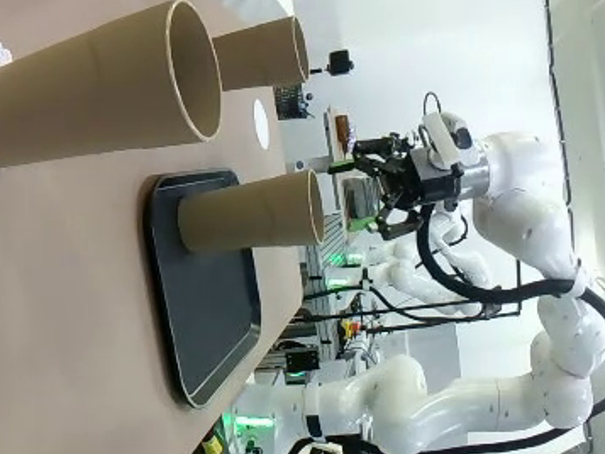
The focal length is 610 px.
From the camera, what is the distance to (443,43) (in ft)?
12.848

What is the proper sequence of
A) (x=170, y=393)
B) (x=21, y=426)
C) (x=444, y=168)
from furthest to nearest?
1. (x=444, y=168)
2. (x=170, y=393)
3. (x=21, y=426)

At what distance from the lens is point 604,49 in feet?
13.004

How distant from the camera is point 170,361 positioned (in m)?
0.646

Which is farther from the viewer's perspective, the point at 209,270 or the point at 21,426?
the point at 209,270

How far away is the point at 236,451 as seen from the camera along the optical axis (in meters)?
1.099

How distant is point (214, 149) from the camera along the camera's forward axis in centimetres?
93.3

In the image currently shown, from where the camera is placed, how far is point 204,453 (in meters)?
0.974

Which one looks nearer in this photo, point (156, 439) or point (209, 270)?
point (156, 439)

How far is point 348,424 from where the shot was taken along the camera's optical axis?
1136 millimetres

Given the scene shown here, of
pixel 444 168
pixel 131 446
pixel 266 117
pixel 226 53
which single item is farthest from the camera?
pixel 266 117

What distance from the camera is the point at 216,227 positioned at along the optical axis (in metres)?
0.663

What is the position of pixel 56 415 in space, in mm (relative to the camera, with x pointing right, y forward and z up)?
(-185, 421, -140)

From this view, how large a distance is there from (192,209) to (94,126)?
0.339 meters

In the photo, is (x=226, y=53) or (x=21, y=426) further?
(x=226, y=53)

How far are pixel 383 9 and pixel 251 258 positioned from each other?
3321 mm

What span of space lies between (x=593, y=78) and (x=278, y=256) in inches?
146.31

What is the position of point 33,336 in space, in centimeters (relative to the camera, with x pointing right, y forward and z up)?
(-19.3, 40.8, -7.6)

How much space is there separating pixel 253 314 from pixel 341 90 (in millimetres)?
3223

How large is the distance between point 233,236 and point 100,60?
0.364m

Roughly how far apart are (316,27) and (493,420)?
3.386 meters

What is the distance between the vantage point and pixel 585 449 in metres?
3.924

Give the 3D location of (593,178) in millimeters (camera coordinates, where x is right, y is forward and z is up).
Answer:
(2133, 4167, 384)
